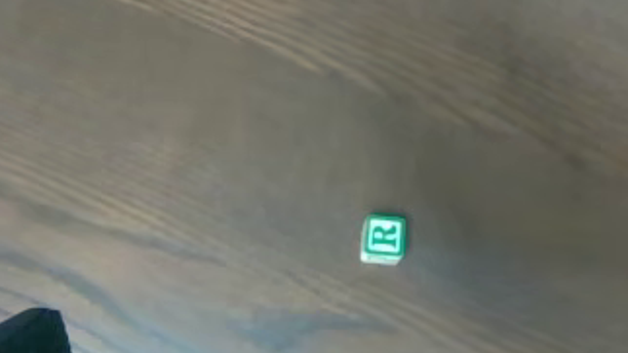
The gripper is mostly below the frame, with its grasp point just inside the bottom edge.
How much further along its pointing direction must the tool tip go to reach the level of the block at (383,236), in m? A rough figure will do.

0.32 m

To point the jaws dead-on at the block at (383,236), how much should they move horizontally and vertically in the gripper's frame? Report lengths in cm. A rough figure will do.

2 cm to the right, 21 cm down

